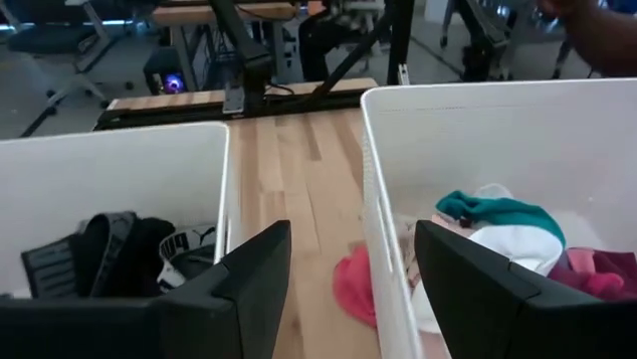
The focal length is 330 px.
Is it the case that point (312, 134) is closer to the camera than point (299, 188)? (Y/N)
N
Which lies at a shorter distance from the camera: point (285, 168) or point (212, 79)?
point (285, 168)
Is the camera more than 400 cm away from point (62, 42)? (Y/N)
N
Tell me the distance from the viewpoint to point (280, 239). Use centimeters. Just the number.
8.9
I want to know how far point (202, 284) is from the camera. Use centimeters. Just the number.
6.5
